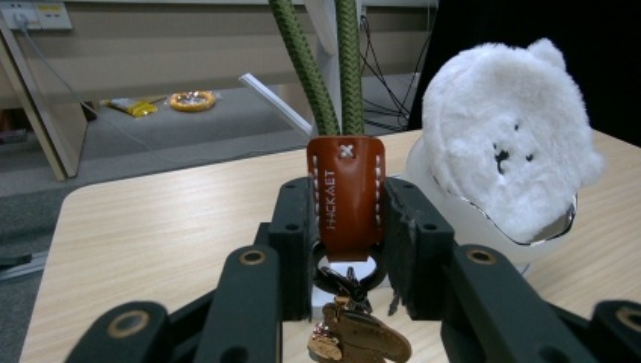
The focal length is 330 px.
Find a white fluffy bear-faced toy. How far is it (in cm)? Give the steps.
Pixel: (505, 136)
Edge pixels: (465, 51), (551, 223)
Span in the image = √((551 - 465)² + (223 - 51)²) = 192 px
True span ≈ 14.4 cm
Depth = focal length · true span / span in the image = 330 · 14.4 / 192 = 24.8 cm
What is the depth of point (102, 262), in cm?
27.0
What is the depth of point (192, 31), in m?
1.267
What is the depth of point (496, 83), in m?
0.228
